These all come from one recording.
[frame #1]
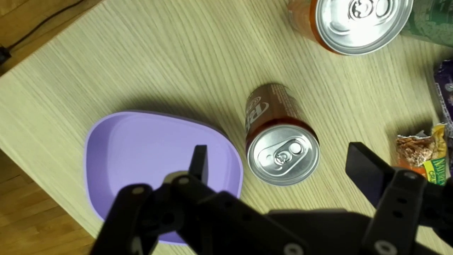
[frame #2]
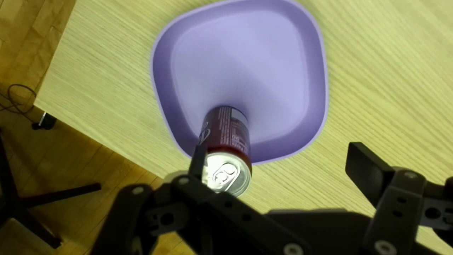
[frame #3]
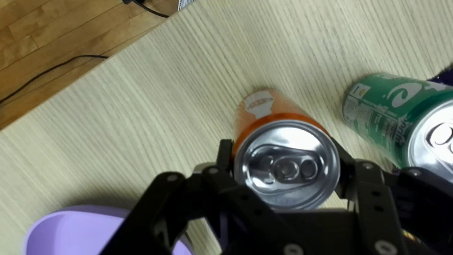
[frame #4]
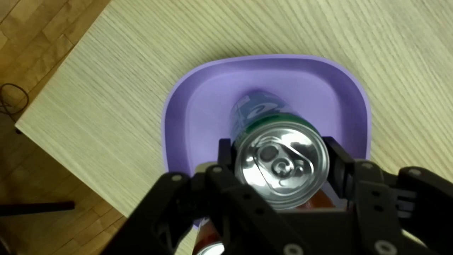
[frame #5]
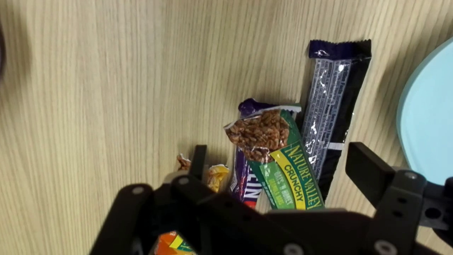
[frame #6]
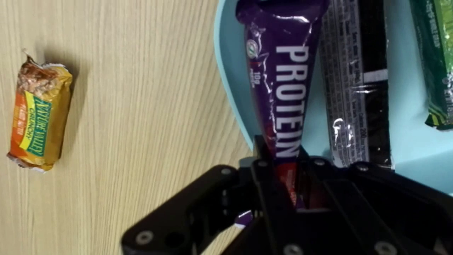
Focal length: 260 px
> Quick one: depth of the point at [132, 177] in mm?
270 mm
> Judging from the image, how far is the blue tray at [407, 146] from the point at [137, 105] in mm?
222 mm
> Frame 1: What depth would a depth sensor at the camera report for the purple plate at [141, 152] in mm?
320 mm
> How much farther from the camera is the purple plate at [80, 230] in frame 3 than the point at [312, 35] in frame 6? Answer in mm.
178 mm
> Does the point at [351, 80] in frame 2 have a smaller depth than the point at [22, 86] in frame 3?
Yep
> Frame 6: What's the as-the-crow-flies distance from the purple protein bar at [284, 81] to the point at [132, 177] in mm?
211 mm
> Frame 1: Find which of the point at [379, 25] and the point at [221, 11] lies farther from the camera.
The point at [221, 11]
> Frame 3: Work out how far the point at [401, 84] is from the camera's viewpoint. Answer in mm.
169 mm
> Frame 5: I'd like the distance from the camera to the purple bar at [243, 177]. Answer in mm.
218 mm
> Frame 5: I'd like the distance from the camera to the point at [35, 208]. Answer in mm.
292 mm
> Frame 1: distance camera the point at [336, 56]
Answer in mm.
262 mm
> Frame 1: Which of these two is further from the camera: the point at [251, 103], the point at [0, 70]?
The point at [0, 70]
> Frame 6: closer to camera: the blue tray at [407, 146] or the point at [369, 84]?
The point at [369, 84]
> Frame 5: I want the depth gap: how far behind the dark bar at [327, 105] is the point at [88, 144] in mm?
54 mm
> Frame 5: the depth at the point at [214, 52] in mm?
214 mm
